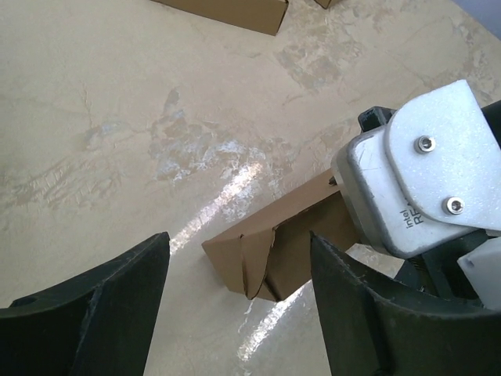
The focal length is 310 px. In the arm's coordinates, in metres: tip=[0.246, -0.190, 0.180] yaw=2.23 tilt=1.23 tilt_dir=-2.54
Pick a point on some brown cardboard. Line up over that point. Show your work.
Brown cardboard: pixel (260, 256)
Going straight down, the gripper lands at: (216, 273)
Gap right in the picture ≈ 0.019 m
Gap up in the picture ≈ 0.000 m
Picture right, in the arm's axes = (cos(yaw), sin(yaw)) = (cos(2.23), sin(2.23)) = (-0.612, 0.790)
Picture up, in the arm's axes = (-sin(yaw), cos(yaw)) = (-0.790, -0.612)
Move = gap right × picture right + gap up × picture up = 0.019 × (-0.612, 0.790) + 0.000 × (-0.790, -0.612) = (-0.012, 0.015) m
Target = tip + move = (0.246, -0.190) + (-0.012, 0.015) = (0.234, -0.175) m
Length of the move = √((-0.012)² + 0.015²) = 0.019 m
Lined up already (within 0.02 m)? 0.019 < 0.02, so yes
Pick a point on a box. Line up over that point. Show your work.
Box: pixel (261, 16)
Going straight down, the gripper lands at: (216, 273)
Gap right in the picture ≈ 0.043 m
Gap up in the picture ≈ 0.332 m
Picture right, in the arm's axes = (cos(yaw), sin(yaw)) = (cos(2.23), sin(2.23)) = (-0.612, 0.790)
Picture up, in the arm's axes = (-sin(yaw), cos(yaw)) = (-0.790, -0.612)
Move = gap right × picture right + gap up × picture up = 0.043 × (-0.612, 0.790) + 0.332 × (-0.790, -0.612) = (-0.289, -0.169) m
Target = tip + move = (0.246, -0.190) + (-0.289, -0.169) = (-0.043, -0.359) m
Length of the move = √((-0.289)² + (-0.169)²) = 0.335 m
Lined up already (within 0.02 m)? 0.335 ≥ 0.02, so no
